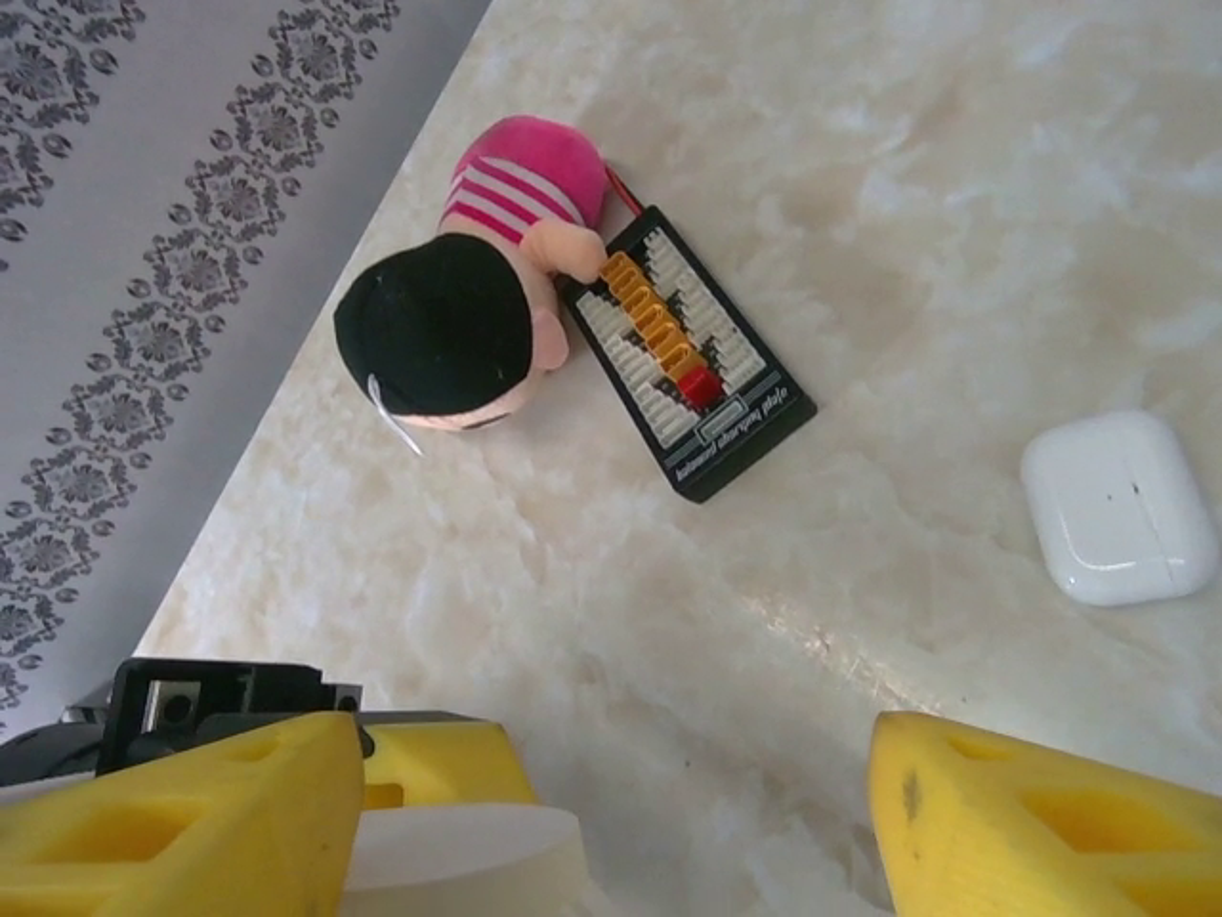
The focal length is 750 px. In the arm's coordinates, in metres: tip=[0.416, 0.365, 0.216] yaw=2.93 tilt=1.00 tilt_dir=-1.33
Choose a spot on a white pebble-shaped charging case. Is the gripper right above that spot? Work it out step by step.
White pebble-shaped charging case: pixel (1127, 533)
Where the gripper would land: (956, 773)
Error right in the image ≈ 0.064 m
Error up in the image ≈ 0.065 m
Image right, in the arm's axes = (cos(yaw), sin(yaw)) = (cos(2.93), sin(2.93)) = (-0.978, 0.210)
Image up, in the arm's axes = (-sin(yaw), cos(yaw)) = (-0.210, -0.978)
Move = error right × image right + error up × image up = 0.064 × (-0.978, 0.210) + 0.065 × (-0.210, -0.978) = (-0.076, -0.050) m
Target = tip + move = (0.416, 0.365) + (-0.076, -0.050) = (0.340, 0.315) m
Length of the move = √((-0.076)² + (-0.050)²) = 0.091 m
Lined up (within 0.02 m)? 0.091 ≥ 0.02, so no
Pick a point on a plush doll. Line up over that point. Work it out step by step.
Plush doll: pixel (447, 329)
Where the gripper would land: (956, 773)
Error right in the image ≈ -0.165 m
Error up in the image ≈ 0.186 m
Image right, in the arm's axes = (cos(yaw), sin(yaw)) = (cos(2.93), sin(2.93)) = (-0.978, 0.210)
Image up, in the arm's axes = (-sin(yaw), cos(yaw)) = (-0.210, -0.978)
Move = error right × image right + error up × image up = -0.165 × (-0.978, 0.210) + 0.186 × (-0.210, -0.978) = (0.122, -0.217) m
Target = tip + move = (0.416, 0.365) + (0.122, -0.217) = (0.538, 0.148) m
Length of the move = √(0.122² + (-0.217)²) = 0.249 m
Already lined up (within 0.02 m)? 0.249 ≥ 0.02, so no
